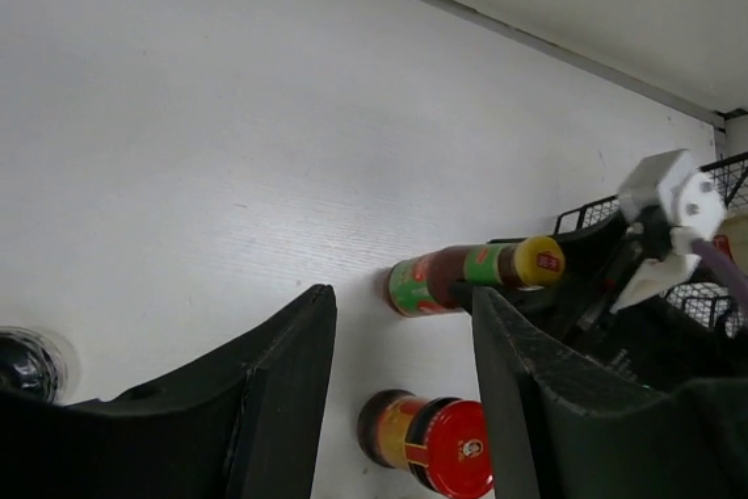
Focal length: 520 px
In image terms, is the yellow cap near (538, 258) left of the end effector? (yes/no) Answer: no
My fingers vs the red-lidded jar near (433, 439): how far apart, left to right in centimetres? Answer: 1.3 centimetres to the right.
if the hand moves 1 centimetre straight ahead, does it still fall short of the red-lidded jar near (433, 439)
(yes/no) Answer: yes
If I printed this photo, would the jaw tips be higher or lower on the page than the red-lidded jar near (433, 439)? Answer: Higher.
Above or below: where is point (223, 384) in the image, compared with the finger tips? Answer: Below.
